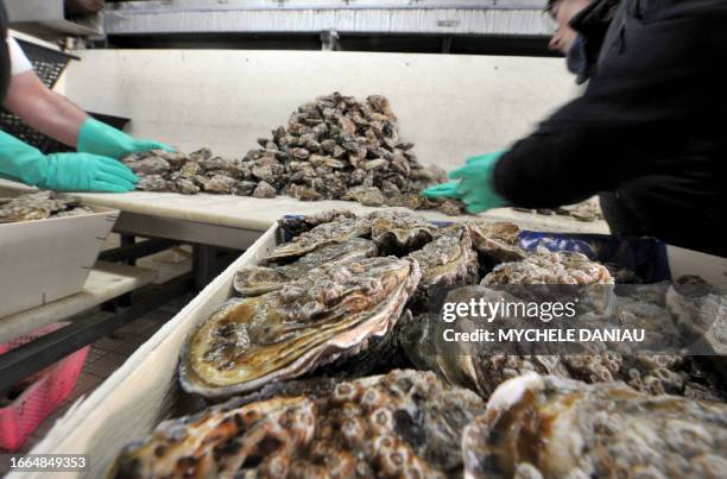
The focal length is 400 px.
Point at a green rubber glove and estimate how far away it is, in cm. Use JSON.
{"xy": [112, 140], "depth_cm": 77.9}
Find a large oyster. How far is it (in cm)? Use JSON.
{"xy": [296, 326], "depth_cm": 27.3}
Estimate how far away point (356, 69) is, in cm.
102.7
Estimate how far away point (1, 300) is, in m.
0.42
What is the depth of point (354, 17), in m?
1.10
